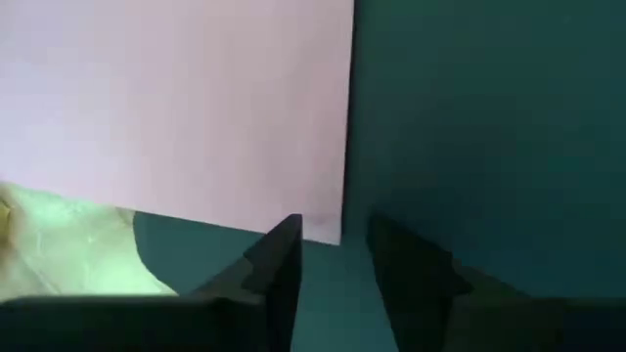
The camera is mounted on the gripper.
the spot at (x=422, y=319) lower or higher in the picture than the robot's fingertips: lower
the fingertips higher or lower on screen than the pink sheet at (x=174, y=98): lower
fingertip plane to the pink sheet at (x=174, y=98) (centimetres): 4
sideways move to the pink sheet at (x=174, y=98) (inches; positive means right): -3
